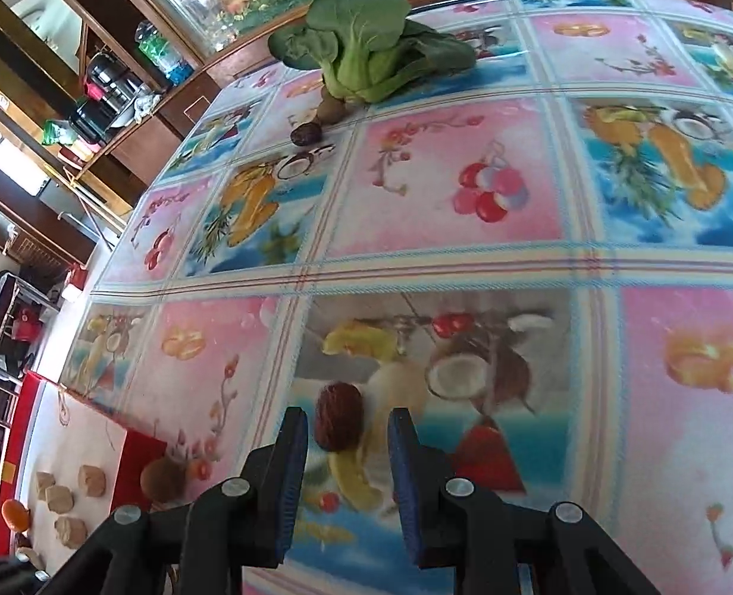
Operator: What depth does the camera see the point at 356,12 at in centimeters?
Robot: 20.3 cm.
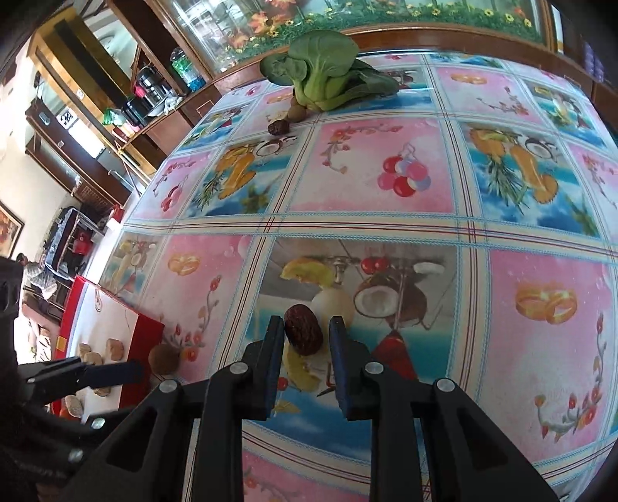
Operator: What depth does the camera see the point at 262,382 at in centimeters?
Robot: 7.1 cm.
